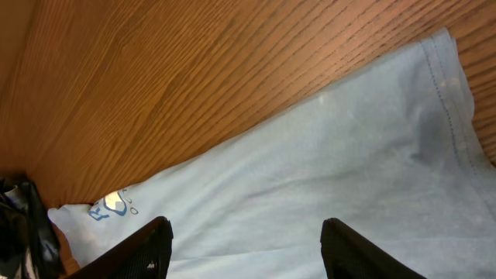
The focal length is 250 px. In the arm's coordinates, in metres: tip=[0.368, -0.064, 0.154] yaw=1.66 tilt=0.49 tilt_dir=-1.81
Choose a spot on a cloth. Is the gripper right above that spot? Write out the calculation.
Cloth: pixel (367, 158)
Where the gripper would land: (324, 134)
Error right in the picture ~ 0.039 m
Error up in the picture ~ -0.018 m
Picture right, in the arm's axes = (cos(yaw), sin(yaw)) = (cos(1.66), sin(1.66)) = (-0.089, 0.996)
Picture up, in the arm's axes = (-sin(yaw), cos(yaw)) = (-0.996, -0.089)
Move = error right * picture right + error up * picture up = 0.039 * (-0.089, 0.996) + (-0.018) * (-0.996, -0.089) = (0.014, 0.040) m
Target = tip + move = (0.368, -0.064) + (0.014, 0.040) = (0.382, -0.024) m
Length of the move = sqrt(0.014**2 + 0.040**2) = 0.042 m
Lined up (within 0.02 m)? 0.042 >= 0.02, so no
